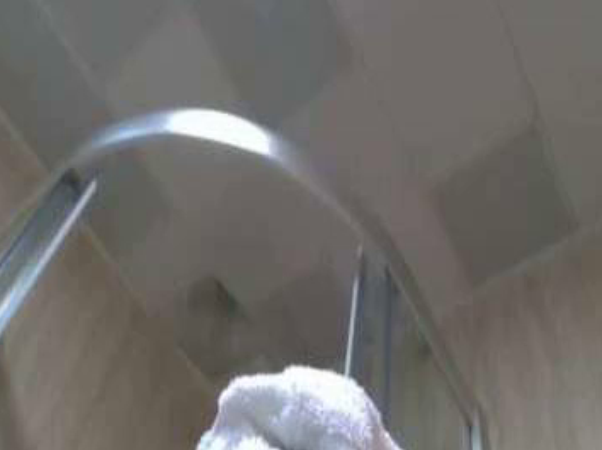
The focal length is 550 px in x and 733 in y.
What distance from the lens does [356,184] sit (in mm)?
1330

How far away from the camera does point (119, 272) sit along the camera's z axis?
154.7cm

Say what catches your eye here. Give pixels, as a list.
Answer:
- towel (295, 418)

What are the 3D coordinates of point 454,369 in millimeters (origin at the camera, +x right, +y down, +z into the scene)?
(301, 211, 1054)

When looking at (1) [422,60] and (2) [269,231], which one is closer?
(1) [422,60]

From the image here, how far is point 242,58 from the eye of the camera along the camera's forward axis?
1260 millimetres

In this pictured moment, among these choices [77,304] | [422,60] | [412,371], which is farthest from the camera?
[77,304]

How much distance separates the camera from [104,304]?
1470 millimetres

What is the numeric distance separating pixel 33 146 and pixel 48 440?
57.4 cm

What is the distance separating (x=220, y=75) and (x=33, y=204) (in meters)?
0.45

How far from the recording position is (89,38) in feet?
4.30

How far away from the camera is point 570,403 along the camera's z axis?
40.16 inches

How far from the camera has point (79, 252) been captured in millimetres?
1463

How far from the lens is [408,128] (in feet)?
4.13

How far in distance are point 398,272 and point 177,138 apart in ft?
1.41

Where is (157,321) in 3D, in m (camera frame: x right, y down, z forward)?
(-0.413, 0.211, 1.591)

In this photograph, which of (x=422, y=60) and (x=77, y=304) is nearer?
(x=422, y=60)

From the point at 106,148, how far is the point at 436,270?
811mm
